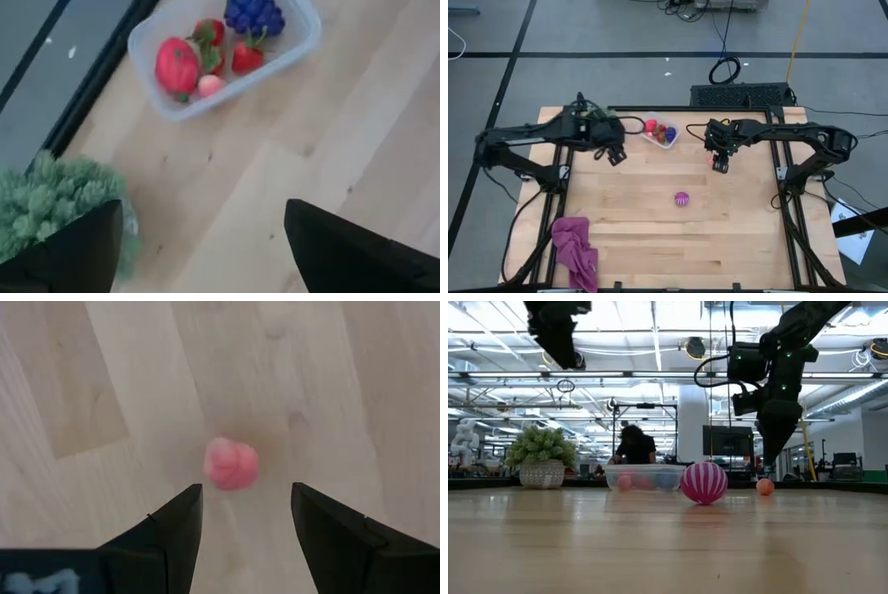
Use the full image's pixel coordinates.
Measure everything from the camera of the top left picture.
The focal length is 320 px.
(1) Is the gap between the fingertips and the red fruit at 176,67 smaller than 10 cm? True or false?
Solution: False.
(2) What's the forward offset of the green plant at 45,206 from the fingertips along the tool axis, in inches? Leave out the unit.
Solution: 4.9
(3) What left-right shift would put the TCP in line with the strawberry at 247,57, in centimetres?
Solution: 6.0 right
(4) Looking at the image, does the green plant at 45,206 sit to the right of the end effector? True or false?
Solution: False.
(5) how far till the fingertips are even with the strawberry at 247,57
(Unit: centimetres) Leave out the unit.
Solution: 24.5
